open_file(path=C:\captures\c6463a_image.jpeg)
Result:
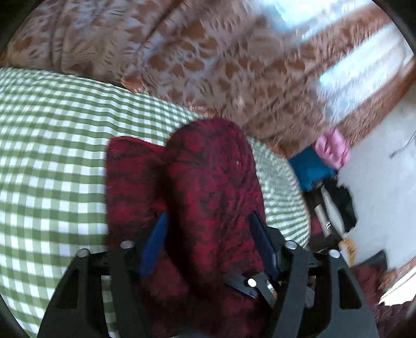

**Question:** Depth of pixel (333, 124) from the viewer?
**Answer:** Approx. 63.8 centimeters

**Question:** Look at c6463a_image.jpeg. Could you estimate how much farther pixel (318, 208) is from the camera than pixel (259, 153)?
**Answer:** Approx. 12.1 centimeters

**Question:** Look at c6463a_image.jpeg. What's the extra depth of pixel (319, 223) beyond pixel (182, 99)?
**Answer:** Approx. 28.9 centimeters

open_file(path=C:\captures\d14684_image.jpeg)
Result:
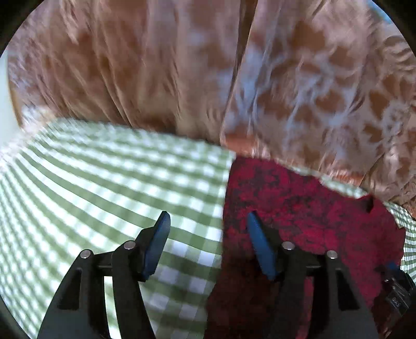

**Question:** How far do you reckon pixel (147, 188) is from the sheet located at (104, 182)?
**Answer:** Approx. 6.7 centimeters

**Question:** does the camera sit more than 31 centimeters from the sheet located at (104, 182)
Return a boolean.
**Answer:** False

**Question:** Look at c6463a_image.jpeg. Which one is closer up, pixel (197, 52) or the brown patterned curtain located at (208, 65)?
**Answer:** Pixel (197, 52)

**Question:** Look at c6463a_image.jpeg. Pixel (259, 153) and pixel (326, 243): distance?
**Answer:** Approx. 70.7 centimeters

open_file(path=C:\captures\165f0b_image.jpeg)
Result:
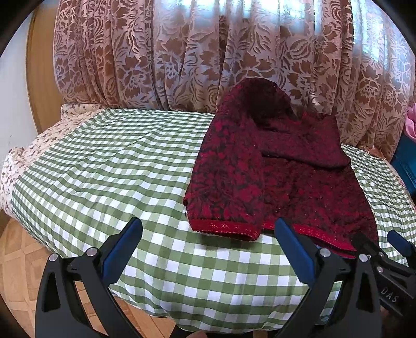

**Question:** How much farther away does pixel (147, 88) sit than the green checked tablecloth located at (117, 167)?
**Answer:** Approx. 23.0 centimeters

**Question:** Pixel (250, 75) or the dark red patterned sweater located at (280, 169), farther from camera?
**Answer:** Pixel (250, 75)

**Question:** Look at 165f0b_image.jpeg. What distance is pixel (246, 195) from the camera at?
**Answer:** Approx. 18.9 centimeters

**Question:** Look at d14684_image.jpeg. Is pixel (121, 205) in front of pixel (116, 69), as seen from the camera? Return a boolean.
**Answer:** True

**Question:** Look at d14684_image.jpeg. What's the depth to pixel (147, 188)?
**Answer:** Approx. 18.7 centimeters

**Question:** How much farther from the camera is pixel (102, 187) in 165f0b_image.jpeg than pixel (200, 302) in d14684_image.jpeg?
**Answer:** 13.9 centimeters

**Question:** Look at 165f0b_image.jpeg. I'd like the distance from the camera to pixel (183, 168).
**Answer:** Approx. 29.2 centimeters

